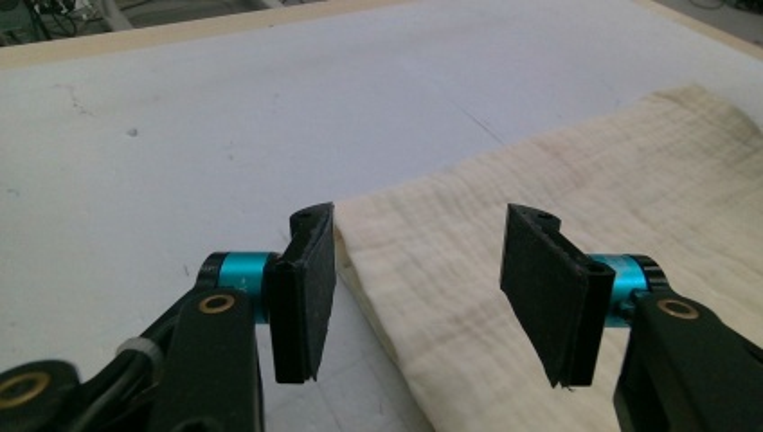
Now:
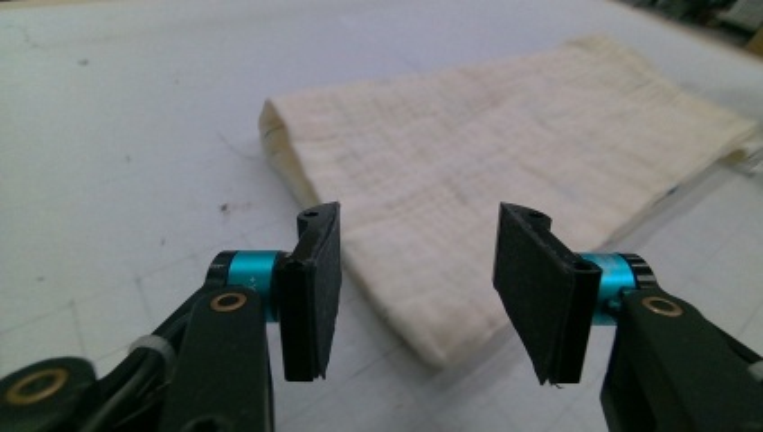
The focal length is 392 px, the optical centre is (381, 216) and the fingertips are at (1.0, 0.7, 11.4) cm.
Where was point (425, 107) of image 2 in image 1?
[497, 192]
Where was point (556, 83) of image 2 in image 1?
[649, 153]
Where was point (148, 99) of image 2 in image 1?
[201, 183]
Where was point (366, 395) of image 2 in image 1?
out of view
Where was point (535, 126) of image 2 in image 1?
[628, 215]
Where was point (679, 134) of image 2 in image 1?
out of view
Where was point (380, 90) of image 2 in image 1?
[443, 179]
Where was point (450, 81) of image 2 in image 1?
[526, 158]
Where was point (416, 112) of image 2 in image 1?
[486, 200]
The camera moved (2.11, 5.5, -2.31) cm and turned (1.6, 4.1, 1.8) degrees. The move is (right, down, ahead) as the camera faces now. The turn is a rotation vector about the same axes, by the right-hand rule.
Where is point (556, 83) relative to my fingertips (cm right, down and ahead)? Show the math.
In image 1: (649, 153)
Lens distortion: small
Without the rotation = (649, 153) rotated by (-1.6, -4.1, -1.8) degrees = (607, 159)
Disparity in y = 159 − 83 = 76 px
Pixels from centre = 159 − 216 = -57 px
Depth = (focal length × move down − pixels from centre × move ahead) / disparity = (392 × 5.5 − (-57) × (-2.31)) / 76 = (2156 − 131.67) / 76 = 2024.33 / 76 = 26.6 cm
Right of the camera = (x − centre x) × depth / focal length = (556 − 381) × 26.6 / 392 = 11.9 cm
Down from the camera = (y − centre y) × depth / focal length = (83 − 216) × 26.6 / 392 = -9.0 cm
From the fingertips = (right, down, depth) − fingertips = (11.9, -9.0, 26.6) − (1.0, 0.7, 11.4) = (10.9, -9.7, 15.2) cm
Between the fingers? no
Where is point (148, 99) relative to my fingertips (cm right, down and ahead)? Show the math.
In image 1: (201, 183)
Lens distortion: small
Without the rotation = (201, 183) rotated by (-1.6, -4.1, -1.8) degrees = (165, 199)
Disparity in y = 199 − 99 = 100 px
Pixels from centre = 199 − 216 = -17 px
Depth = (focal length × move down − pixels from centre × move ahead) / disparity = (392 × 5.5 − (-17) × (-2.31)) / 100 = (2156 − 39.27) / 100 = 2116.73 / 100 = 21.2 cm
Right of the camera ≈ -12.8 cm
Down from the camera ≈ -6.4 cm
From the fingertips = (right, down, depth) − fingertips = (-12.8, -6.4, 21.2) − (1.0, 0.7, 11.4) = (-13.8, -7.1, 9.8) cm
Between the fingers? no
